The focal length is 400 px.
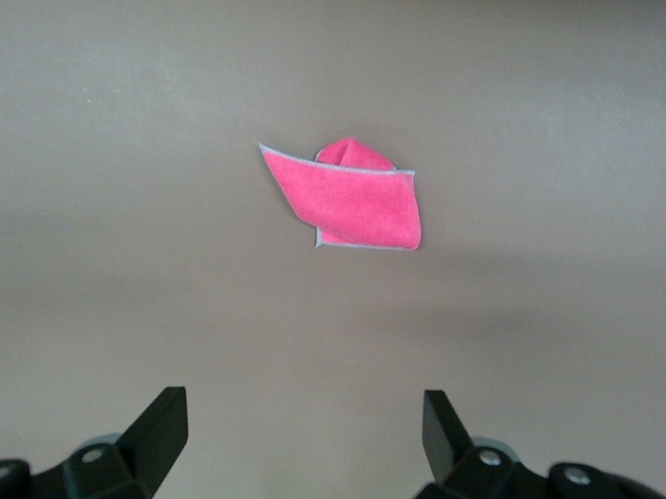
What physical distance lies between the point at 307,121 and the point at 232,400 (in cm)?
41.7

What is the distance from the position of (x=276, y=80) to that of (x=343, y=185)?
158 mm

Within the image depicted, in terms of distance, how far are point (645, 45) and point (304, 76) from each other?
42.4 centimetres

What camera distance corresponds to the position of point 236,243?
0.548 metres

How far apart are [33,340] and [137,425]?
1.970ft

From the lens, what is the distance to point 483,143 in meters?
0.520

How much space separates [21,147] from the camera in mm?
520

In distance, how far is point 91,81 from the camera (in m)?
0.503

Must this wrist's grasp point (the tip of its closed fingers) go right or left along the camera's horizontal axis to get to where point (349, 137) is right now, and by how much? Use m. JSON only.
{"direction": "right", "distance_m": 0.028}

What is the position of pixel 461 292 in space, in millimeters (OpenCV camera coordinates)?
(176, 58, 564)

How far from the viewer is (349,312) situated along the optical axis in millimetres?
570

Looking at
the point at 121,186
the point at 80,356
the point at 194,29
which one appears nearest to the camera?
the point at 194,29

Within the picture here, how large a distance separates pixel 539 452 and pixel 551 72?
554 millimetres

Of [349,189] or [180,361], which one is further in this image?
[180,361]

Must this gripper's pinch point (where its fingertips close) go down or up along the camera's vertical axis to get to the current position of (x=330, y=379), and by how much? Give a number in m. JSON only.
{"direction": "down", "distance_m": 0.130}

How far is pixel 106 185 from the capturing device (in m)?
0.531

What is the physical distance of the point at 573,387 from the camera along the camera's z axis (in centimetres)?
59.6

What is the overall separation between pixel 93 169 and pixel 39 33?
6.69 inches

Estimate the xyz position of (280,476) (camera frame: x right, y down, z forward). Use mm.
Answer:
(-87, 356, 631)

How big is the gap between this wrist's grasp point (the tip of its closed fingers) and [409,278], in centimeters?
41.2

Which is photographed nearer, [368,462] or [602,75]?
[602,75]

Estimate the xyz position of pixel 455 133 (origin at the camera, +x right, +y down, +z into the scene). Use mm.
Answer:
(154, -152, 517)

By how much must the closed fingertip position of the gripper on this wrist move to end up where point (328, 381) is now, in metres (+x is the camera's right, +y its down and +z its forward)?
(0.000, 0.132, 0.429)

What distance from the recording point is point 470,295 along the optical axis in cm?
56.5

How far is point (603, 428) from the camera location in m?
0.611

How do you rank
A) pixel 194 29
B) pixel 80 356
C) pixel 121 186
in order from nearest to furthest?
1. pixel 194 29
2. pixel 121 186
3. pixel 80 356
